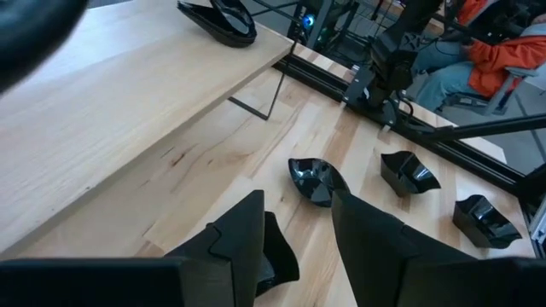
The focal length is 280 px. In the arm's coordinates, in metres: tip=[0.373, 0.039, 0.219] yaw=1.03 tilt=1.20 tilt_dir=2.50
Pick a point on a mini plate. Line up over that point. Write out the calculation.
Mini plate: pixel (317, 181)
Where the gripper would land: below the picture
Error right in the picture ≈ 0.103 m
Error up in the picture ≈ 0.208 m
Picture right, in the arm's axes = (cos(yaw), sin(yaw)) = (cos(1.03), sin(1.03)) = (0.515, 0.857)
Picture up, in the arm's axes = (-sin(yaw), cos(yaw)) = (-0.857, 0.515)
Move = error right * picture right + error up * picture up = 0.103 * (0.515, 0.857) + 0.208 * (-0.857, 0.515) = (-0.125, 0.195) m
Target = tip + move = (0.373, 0.039) + (-0.125, 0.195) = (0.248, 0.234) m
Distance to move = sqrt((-0.125)^2 + 0.195^2) = 0.232 m
Lined up already (within 0.02 m)? 0.232 >= 0.02, so no
